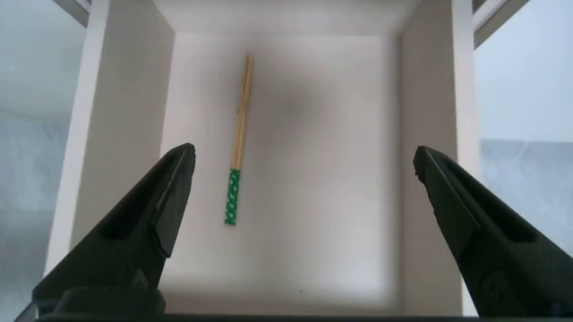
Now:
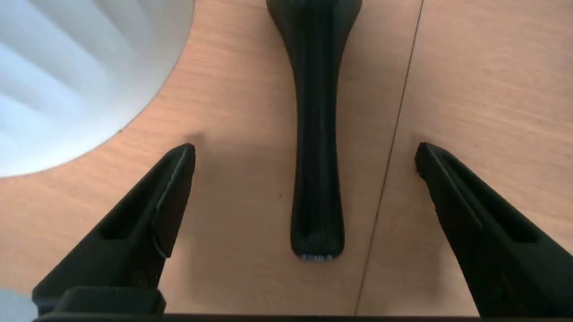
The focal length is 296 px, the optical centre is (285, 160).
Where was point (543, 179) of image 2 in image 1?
out of view
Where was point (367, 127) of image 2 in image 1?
out of view
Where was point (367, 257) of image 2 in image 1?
out of view
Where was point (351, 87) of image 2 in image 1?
out of view
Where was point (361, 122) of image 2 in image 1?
out of view
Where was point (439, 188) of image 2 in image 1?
on the gripper
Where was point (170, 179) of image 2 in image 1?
on the gripper
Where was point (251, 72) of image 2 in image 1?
out of view
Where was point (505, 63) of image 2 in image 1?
out of view
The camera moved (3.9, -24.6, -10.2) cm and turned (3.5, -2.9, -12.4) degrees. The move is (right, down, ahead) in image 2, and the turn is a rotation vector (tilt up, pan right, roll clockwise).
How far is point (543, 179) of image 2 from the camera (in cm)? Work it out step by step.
Match in image 1: out of view, so can't triangulate
Estimated depth ~ 14.4 cm
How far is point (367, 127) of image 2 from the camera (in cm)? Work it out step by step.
Match in image 1: out of view, so can't triangulate
Estimated depth ~ 15.2 cm
